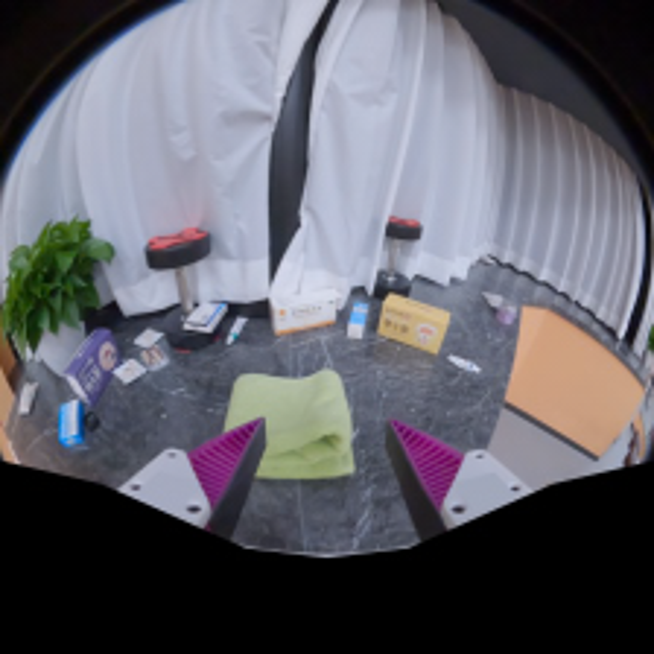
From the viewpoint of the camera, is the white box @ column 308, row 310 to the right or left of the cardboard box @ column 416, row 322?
Left

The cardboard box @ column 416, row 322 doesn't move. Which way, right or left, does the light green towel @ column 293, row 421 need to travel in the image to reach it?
Right

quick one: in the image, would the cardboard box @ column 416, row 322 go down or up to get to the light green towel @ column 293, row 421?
Down

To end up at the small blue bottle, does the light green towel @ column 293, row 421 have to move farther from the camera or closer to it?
Farther

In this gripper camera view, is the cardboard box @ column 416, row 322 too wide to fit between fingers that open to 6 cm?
Yes

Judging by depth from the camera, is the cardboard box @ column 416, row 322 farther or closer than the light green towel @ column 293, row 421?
Farther

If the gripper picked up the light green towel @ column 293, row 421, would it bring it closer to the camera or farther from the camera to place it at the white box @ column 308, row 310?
Farther

